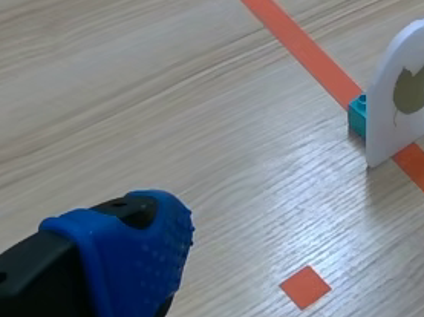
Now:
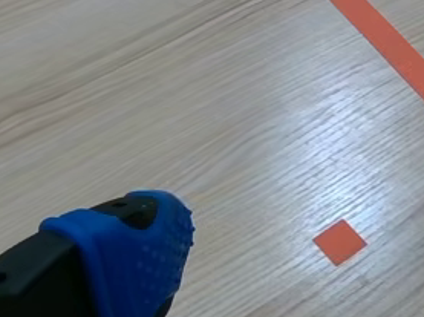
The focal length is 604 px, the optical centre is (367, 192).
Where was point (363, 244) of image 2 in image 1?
[328, 288]
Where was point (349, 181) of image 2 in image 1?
[315, 229]
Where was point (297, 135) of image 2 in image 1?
[266, 186]
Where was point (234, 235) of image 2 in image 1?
[204, 281]
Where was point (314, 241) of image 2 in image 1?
[280, 286]
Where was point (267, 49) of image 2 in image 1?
[238, 106]
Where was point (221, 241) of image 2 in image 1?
[190, 287]
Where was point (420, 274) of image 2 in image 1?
out of view
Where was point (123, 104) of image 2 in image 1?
[99, 158]
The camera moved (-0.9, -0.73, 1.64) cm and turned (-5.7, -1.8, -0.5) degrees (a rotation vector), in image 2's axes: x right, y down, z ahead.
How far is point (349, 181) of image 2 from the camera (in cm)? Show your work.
In image 1: (315, 229)
Lens distortion: small
Without the rotation = (315, 229) rotated by (5.7, 1.8, 0.5) degrees = (334, 168)
Parallax in x = 334 - 349 = -15 px
Pixels from centre = 334 - 367 = -33 px
Depth = (focal length * move right - pixels from centre * move ahead) / parallax = (604 * (-0.9) - (-33) * 1.64) / (-15) = (-543.6 - (-54.12)) / (-15) = -489.48 / (-15) = 32.6 cm
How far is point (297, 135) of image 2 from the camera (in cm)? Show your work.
In image 1: (266, 186)
Lens distortion: small
Without the rotation = (266, 186) rotated by (5.7, 1.8, 0.5) degrees = (285, 125)
Parallax in x = 285 - 297 = -12 px
Pixels from centre = 285 - 367 = -82 px
Depth = (focal length * move right - pixels from centre * move ahead) / parallax = (604 * (-0.9) - (-82) * 1.64) / (-12) = (-543.6 - (-134.48)) / (-12) = -409.12 / (-12) = 34.1 cm
